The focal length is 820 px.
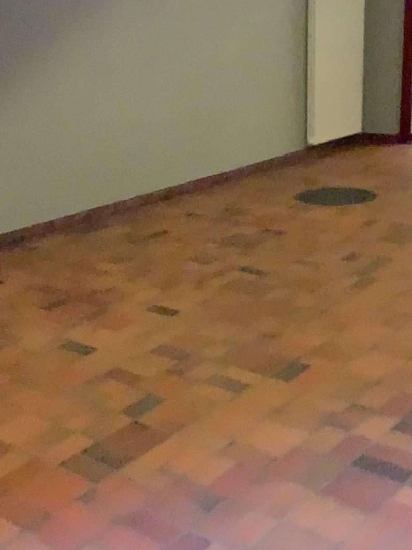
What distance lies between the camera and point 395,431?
9.98 ft

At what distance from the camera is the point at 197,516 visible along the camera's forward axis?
2.58m

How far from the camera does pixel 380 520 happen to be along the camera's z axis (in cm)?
254

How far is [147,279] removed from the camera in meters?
4.80

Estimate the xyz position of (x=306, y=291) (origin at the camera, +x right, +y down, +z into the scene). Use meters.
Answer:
(0.55, 0.09, 4.53)

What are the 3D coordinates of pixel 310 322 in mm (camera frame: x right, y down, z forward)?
(514, 232, 4086)

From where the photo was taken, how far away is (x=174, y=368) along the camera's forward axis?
360cm

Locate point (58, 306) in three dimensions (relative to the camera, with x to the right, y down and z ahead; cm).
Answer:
(-79, 17, 439)

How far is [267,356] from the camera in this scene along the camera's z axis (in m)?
3.70

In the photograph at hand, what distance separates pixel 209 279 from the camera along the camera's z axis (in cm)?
477

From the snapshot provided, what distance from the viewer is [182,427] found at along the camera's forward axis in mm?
3114

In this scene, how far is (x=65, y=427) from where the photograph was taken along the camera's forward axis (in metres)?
3.13
